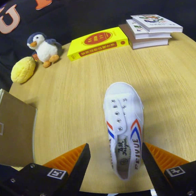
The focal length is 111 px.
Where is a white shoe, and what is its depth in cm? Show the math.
Location: (124, 123)
Endpoints: (108, 133), (142, 128)
Span in pixels = sqrt((142 - 108)^2 + (133 - 128)^2) = 34 px
Actual span: about 6.5 cm
Distance = focal length * actual span / span in pixels = 111 * 6.5 / 34 = 21.2 cm
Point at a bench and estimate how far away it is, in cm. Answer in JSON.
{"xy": [181, 86], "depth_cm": 26.6}
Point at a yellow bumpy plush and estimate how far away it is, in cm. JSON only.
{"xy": [23, 69], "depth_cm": 40.4}
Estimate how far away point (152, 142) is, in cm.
22.3
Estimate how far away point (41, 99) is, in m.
0.37
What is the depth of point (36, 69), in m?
0.49
